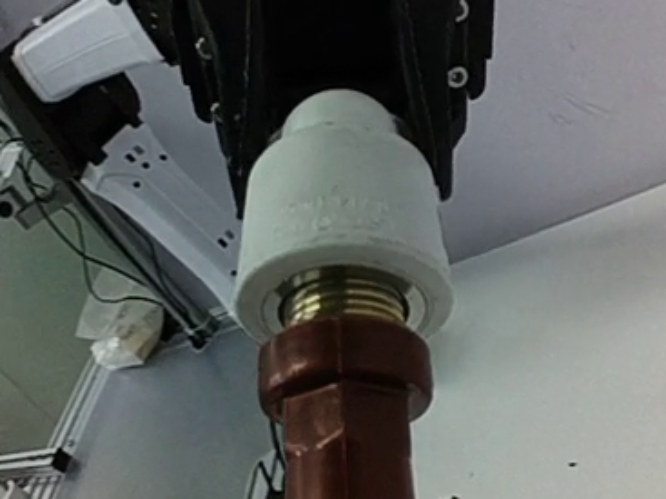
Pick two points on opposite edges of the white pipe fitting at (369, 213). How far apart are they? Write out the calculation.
True size ~ 3.5 cm
Edges: (244, 219), (438, 210)
Apparent size = sqrt((438 - 244)**2 + (219 - 210)**2) = 194 px
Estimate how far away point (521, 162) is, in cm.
65.9
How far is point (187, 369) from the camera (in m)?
0.824
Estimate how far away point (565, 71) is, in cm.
59.3
